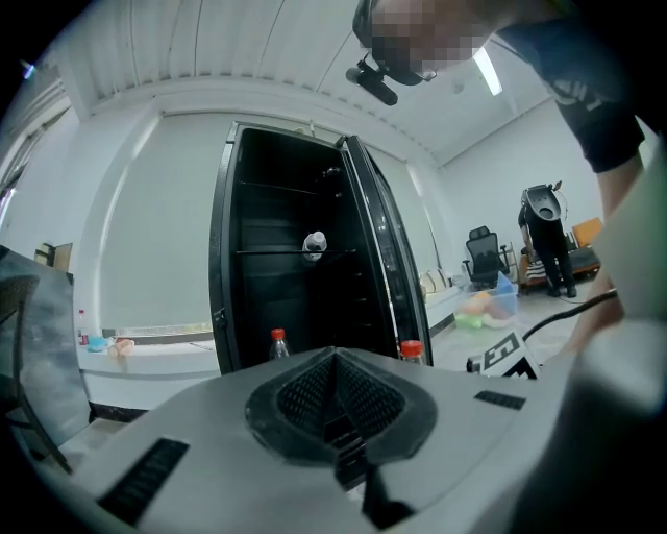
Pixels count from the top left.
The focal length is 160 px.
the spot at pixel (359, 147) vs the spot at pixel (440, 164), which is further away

the spot at pixel (440, 164)

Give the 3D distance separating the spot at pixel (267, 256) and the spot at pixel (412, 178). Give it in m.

2.88 m

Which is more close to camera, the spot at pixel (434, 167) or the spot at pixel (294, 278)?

the spot at pixel (294, 278)

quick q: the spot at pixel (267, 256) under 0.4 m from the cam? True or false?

false

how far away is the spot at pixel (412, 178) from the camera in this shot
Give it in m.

2.36 m

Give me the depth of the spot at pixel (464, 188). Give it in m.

2.31 m

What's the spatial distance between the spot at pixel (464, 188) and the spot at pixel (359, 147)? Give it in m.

3.30 m

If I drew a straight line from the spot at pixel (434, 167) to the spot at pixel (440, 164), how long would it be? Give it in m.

0.23 m

